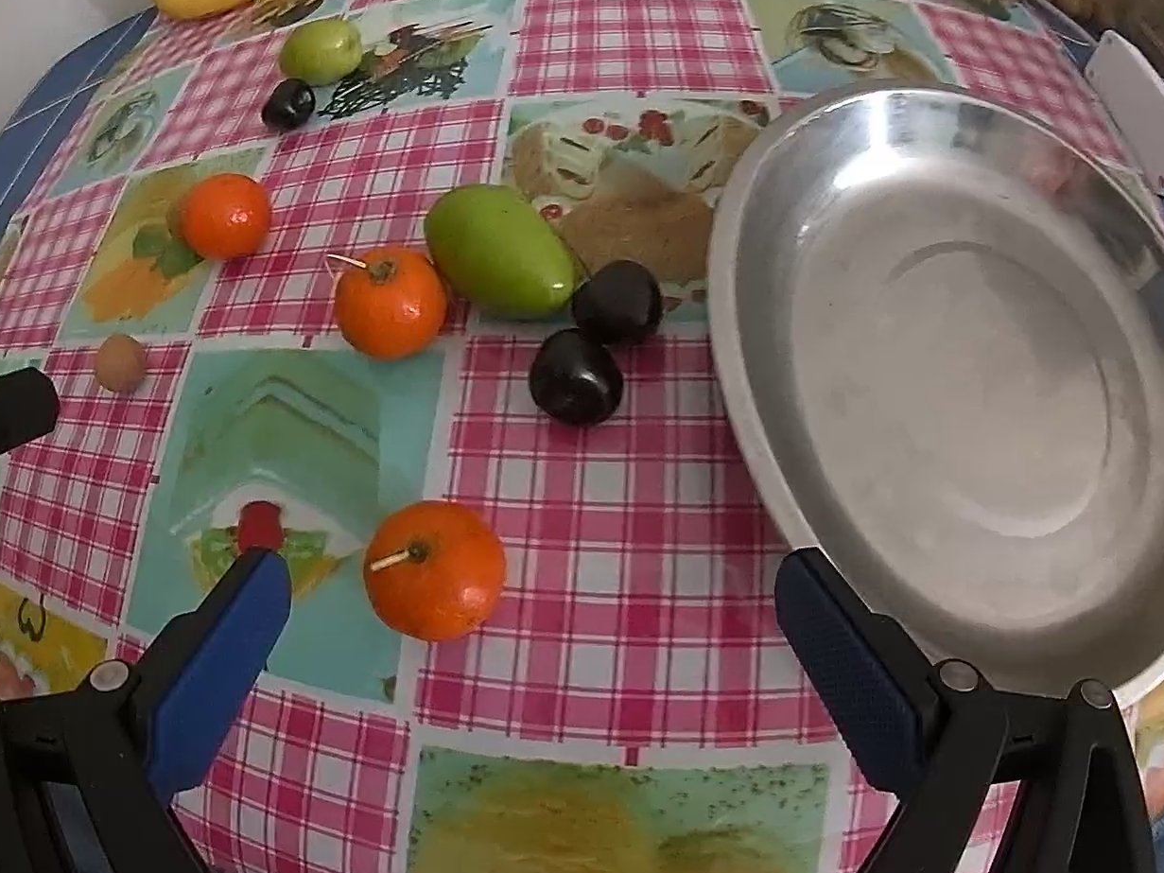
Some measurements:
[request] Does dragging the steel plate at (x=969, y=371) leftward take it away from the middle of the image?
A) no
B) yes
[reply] A) no
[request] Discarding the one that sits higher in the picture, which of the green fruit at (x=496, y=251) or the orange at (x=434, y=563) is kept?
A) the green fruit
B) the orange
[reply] B) the orange
